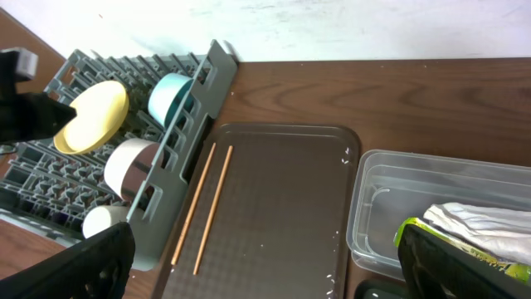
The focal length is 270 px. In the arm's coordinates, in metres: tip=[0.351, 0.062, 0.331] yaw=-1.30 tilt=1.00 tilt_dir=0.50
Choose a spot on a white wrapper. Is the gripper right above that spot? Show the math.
White wrapper: at (485, 219)
Going straight down, the gripper lands at: (346, 292)
Offset right in the image ≈ 0.183 m
Offset up in the image ≈ 0.076 m
Image right, in the arm's axes = (cos(yaw), sin(yaw)) = (cos(-1.30), sin(-1.30)) = (0.267, -0.964)
Image up, in the arm's axes = (-sin(yaw), cos(yaw)) = (0.964, 0.267)
Move = offset right × image right + offset up × image up = 0.183 × (0.267, -0.964) + 0.076 × (0.964, 0.267) = (0.122, -0.156) m
New position = tip + move = (0.351, 0.062) + (0.122, -0.156) = (0.473, -0.094) m
Distance to move = √(0.122² + (-0.156)²) = 0.198 m
Lined up (within 0.02 m)? 0.198 ≥ 0.02, so no
